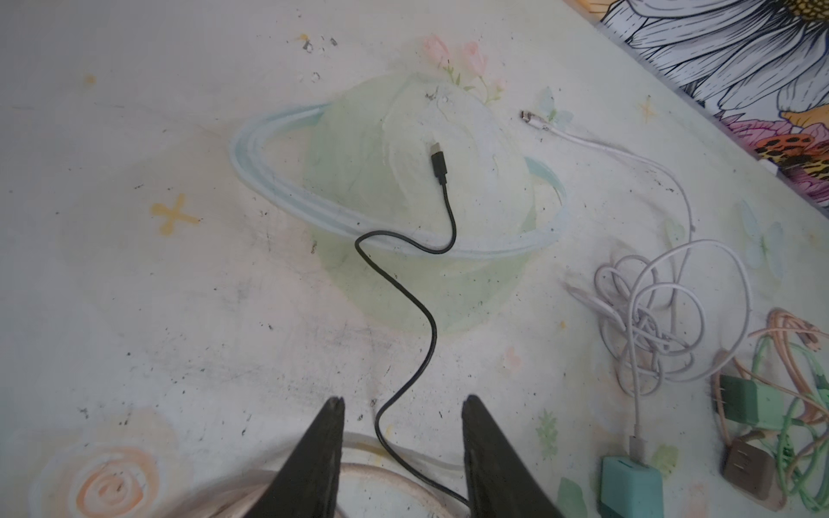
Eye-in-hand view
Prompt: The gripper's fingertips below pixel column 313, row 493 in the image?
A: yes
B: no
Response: B

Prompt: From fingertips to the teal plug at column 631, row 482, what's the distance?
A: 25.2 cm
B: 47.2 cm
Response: A

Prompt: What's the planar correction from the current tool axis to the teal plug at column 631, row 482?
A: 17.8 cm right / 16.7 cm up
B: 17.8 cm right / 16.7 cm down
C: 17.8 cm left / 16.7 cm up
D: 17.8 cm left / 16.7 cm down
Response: B

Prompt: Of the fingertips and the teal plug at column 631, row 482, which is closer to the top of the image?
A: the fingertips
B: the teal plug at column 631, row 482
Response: A

